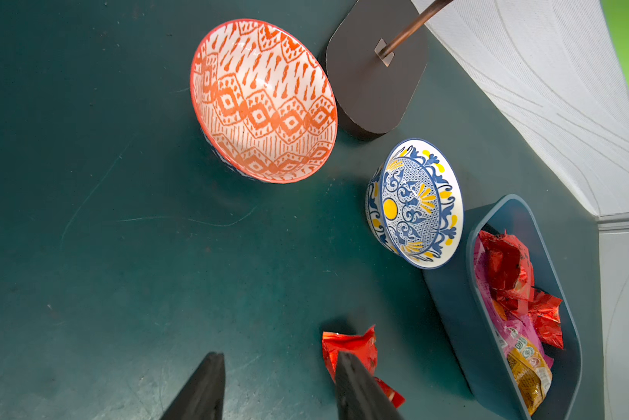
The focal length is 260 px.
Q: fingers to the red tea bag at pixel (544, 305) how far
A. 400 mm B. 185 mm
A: A.
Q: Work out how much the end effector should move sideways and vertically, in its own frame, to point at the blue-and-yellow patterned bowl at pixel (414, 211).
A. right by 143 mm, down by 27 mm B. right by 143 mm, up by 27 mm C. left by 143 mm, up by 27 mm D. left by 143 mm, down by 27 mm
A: A.
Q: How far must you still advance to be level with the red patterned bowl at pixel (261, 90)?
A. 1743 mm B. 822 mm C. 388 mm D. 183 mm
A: D.
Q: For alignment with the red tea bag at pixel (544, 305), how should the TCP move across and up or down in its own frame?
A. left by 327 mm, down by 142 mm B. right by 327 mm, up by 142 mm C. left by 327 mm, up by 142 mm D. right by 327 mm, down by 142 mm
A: D.
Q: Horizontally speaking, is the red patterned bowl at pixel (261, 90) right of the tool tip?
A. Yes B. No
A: B.
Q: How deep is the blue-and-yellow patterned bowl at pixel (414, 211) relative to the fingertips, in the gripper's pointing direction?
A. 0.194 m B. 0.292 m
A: A.
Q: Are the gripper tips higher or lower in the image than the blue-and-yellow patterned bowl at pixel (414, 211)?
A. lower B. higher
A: A.
